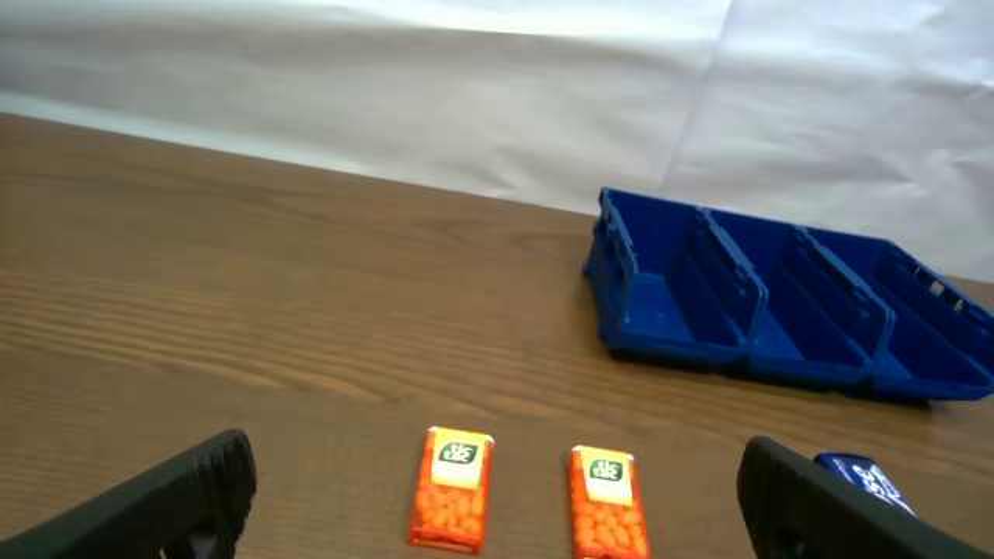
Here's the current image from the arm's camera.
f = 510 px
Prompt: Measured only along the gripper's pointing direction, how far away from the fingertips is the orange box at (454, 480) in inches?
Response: 4.7 inches

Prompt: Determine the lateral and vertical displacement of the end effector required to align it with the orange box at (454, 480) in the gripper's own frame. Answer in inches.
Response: 1.0 inches left and 5.5 inches down

